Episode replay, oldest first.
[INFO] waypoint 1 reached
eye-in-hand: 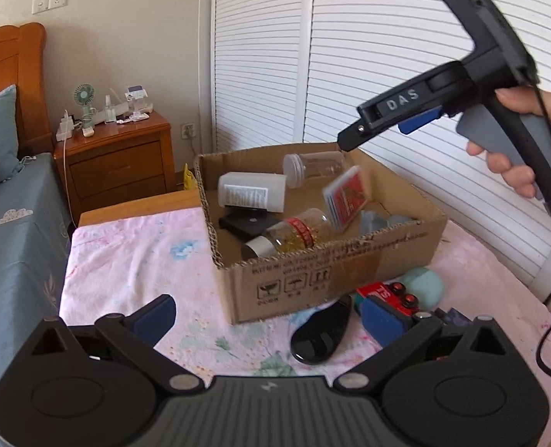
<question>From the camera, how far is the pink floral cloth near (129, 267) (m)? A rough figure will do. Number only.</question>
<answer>0.30</answer>
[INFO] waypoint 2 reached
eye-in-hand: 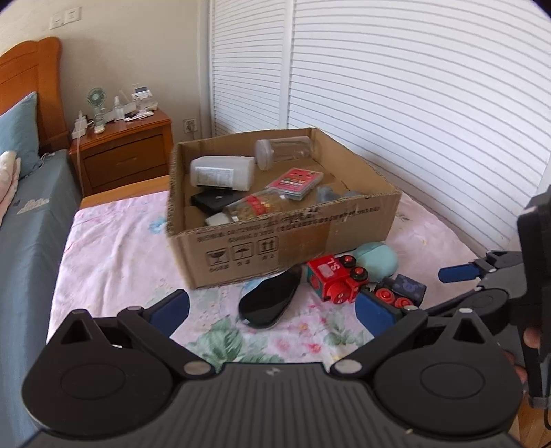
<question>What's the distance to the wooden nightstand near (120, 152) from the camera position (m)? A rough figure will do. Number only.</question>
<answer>0.91</answer>
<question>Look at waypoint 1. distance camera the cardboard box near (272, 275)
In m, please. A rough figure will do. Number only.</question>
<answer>0.23</answer>
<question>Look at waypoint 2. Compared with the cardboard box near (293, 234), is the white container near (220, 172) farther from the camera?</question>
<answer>Yes.</answer>
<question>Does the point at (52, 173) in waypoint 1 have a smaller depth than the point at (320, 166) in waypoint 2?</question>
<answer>No.</answer>
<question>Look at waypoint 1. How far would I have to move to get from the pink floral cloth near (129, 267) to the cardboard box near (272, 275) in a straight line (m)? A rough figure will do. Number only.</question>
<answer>0.18</answer>
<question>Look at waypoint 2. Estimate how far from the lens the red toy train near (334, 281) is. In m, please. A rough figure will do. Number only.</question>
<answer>0.23</answer>
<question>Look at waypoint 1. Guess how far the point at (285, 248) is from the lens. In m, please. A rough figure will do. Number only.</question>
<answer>0.27</answer>
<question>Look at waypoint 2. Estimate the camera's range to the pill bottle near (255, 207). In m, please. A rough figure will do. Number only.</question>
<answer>0.27</answer>
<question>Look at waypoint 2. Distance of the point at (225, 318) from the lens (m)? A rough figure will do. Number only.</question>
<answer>0.23</answer>
